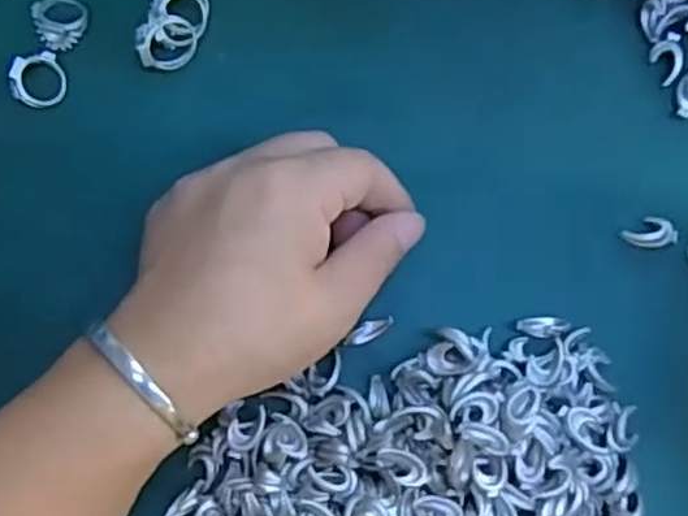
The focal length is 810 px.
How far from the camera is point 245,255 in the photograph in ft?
0.821

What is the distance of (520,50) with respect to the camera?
346 mm

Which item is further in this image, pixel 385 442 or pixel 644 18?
pixel 644 18

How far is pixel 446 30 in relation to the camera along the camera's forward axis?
34.5 centimetres

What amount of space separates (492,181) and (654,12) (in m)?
0.093

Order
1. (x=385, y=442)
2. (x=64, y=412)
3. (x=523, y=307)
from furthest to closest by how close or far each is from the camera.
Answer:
(x=523, y=307)
(x=385, y=442)
(x=64, y=412)

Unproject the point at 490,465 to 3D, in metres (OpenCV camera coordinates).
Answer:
(0.050, 0.073, 0.285)

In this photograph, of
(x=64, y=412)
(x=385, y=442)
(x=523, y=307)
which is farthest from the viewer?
(x=523, y=307)

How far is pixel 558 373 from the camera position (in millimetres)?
308

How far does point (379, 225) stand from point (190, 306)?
3.19 inches

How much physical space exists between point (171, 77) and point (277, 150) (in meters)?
0.075

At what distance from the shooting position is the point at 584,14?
35.0cm

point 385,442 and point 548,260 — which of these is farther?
point 548,260

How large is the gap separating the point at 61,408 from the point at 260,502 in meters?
0.086

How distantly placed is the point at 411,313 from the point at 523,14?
133 millimetres

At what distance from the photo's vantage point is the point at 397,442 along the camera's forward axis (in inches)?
11.52

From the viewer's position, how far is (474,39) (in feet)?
1.134

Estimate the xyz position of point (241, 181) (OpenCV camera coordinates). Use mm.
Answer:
(-34, -25, 264)

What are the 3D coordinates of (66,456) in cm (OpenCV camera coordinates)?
(-8.5, 6.1, 23.7)

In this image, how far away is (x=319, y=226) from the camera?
0.267 metres

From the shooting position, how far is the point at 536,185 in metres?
0.341

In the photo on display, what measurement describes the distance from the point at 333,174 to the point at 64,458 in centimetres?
12.6
